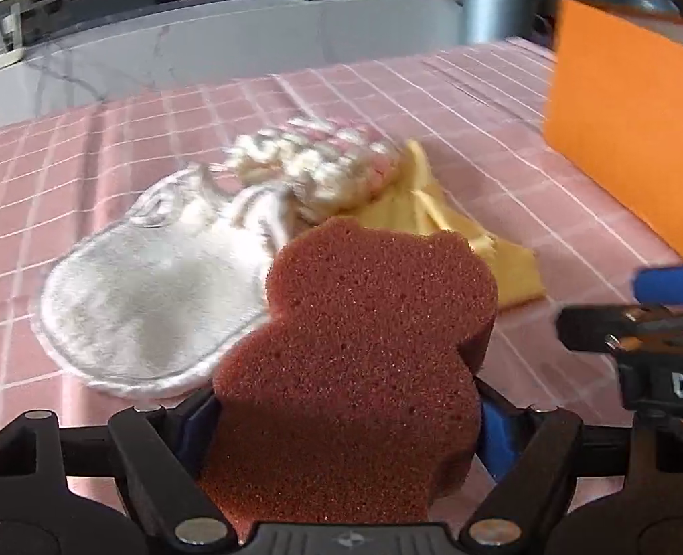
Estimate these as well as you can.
the white mitt @ (146,302) camera distance:
21.5 centimetres.
